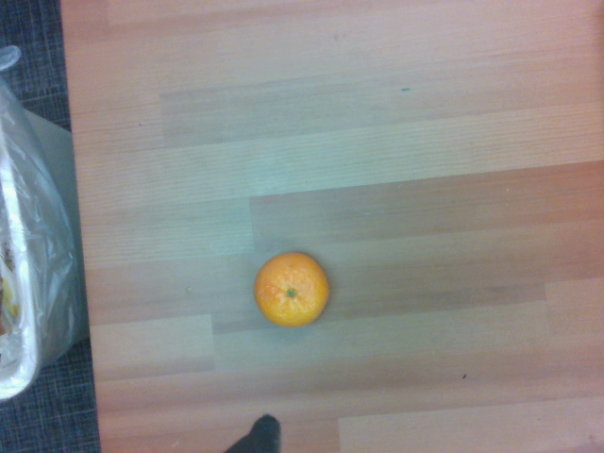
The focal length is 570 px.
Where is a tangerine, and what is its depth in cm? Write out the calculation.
Location: (293, 285)
Edge pixels: (275, 256), (308, 323)
Span in the image = √((308 - 275)² + (323 - 256)²) = 75 px
True span ≈ 5.4 cm
Distance = focal length · true span / span in the image = 570 · 5.4 / 75 = 41.0 cm
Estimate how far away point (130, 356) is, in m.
0.439
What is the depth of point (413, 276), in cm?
43.7
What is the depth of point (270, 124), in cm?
44.5
